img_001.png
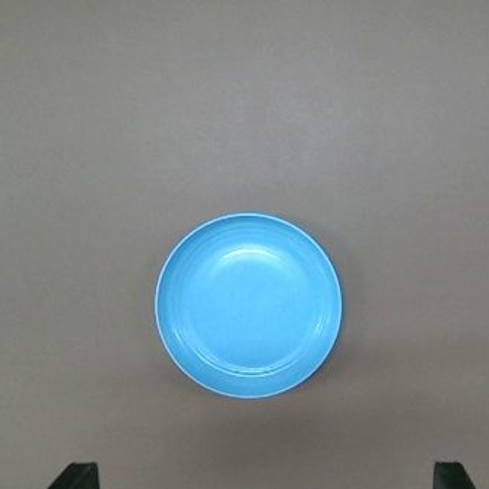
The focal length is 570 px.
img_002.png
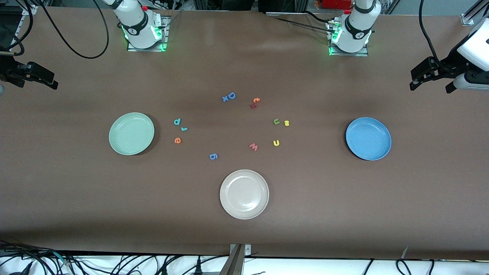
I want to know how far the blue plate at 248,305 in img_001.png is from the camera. 61.7 cm
